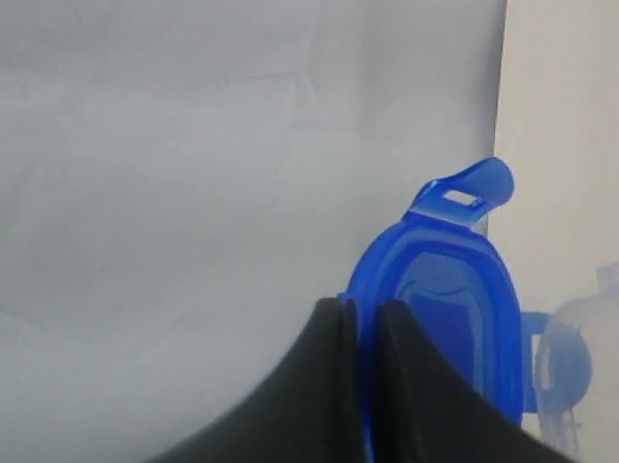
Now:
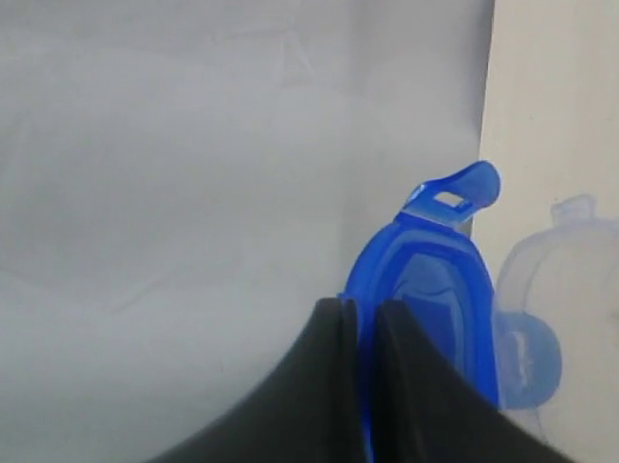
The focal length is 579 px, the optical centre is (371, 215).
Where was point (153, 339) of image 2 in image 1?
[161, 387]
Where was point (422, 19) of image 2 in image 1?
[432, 61]
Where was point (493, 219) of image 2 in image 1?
[506, 259]
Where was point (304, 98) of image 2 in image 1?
[316, 140]
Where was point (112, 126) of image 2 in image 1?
[124, 170]
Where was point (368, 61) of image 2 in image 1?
[379, 103]
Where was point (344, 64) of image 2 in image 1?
[355, 105]
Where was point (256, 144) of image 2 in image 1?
[267, 186]
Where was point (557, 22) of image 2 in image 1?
[568, 65]
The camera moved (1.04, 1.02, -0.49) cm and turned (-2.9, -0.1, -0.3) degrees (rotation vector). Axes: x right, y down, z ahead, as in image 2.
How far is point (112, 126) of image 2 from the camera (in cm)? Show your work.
Match in image 1: (124, 170)
Lens distortion: small
Without the rotation = (124, 170) rotated by (2.9, 0.1, 0.3) degrees = (124, 139)
Disparity in y = 139 − 126 = 13 px
Pixels from centre = 139 − 215 = -76 px
Depth = (focal length × move down − pixels from centre × move ahead) ÷ disparity = (579 × 1.02 − (-76) × (-0.49)) ÷ 13 = (590.58 − 37.24) ÷ 13 = 553.34 ÷ 13 = 42.6 cm
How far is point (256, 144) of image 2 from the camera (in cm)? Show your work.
Match in image 1: (267, 186)
Lens distortion: small
Without the rotation = (267, 186) rotated by (2.9, 0.1, 0.3) degrees = (268, 156)
Disparity in x = 268 − 256 = 12 px
Pixels from centre = 268 − 371 = -103 px
Depth = (focal length × move right − pixels from centre × move ahead) ÷ disparity = (579 × 1.04 − (-103) × (-0.49)) ÷ 12 = (602.16 − 50.47) ÷ 12 = 551.69 ÷ 12 = 46.0 cm
